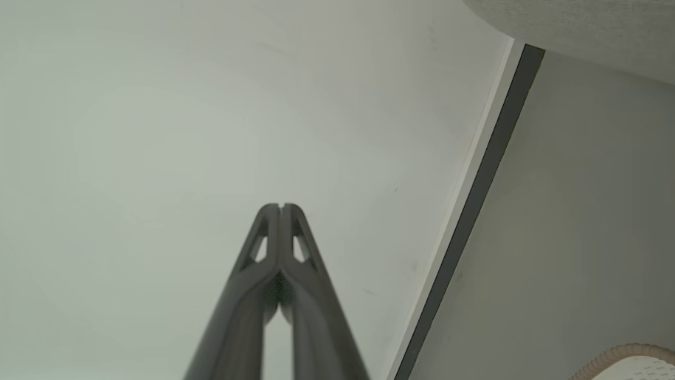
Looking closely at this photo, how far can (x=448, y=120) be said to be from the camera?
0.70 metres

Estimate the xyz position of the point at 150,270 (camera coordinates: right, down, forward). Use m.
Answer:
(-0.411, 0.177, 0.745)

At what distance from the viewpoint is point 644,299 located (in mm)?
499

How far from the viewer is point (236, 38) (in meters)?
0.56

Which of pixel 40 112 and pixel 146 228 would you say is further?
pixel 146 228

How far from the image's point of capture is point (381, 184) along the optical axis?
2.446 feet

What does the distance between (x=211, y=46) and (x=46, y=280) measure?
2.058ft

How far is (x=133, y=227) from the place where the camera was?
0.69 m

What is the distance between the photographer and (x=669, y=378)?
1.330 ft

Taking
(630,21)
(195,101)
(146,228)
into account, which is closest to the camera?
(630,21)

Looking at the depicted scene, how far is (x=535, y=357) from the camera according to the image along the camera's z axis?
65.8cm

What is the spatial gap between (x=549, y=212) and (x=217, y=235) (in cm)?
61.3

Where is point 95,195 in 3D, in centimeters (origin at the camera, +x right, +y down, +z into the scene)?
(-46.6, 1.1, 63.7)

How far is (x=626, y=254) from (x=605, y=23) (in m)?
0.42

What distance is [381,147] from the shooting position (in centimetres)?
70.4

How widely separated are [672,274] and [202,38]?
27.77 inches

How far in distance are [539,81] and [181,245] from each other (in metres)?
0.75

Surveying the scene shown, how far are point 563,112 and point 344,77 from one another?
1.192ft

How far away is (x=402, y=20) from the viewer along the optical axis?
59.9 cm

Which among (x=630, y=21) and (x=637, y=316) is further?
(x=637, y=316)

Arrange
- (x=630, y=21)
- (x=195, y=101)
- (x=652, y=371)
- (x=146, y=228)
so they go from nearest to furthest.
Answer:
(x=630, y=21) < (x=652, y=371) < (x=195, y=101) < (x=146, y=228)

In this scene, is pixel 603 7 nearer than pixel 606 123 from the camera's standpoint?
Yes

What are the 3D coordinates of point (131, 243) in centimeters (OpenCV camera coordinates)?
(-43.0, 11.3, 70.4)
